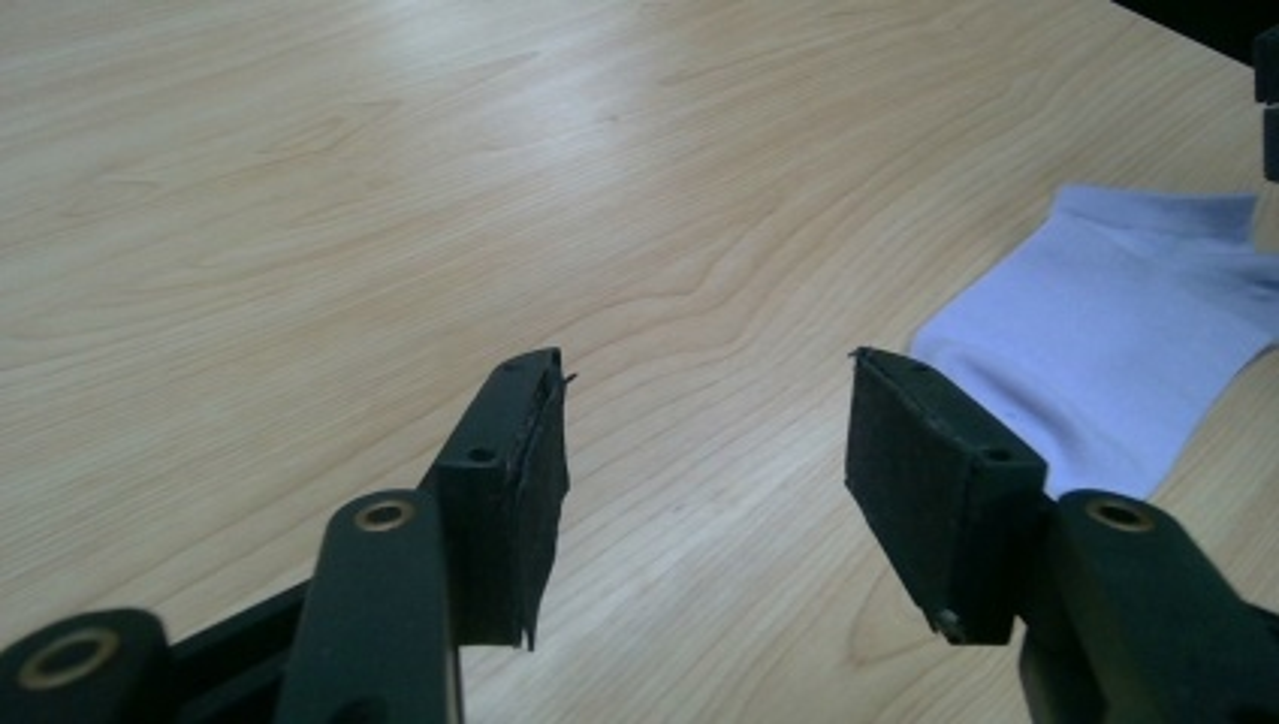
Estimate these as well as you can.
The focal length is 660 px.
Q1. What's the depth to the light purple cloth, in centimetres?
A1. 23.0

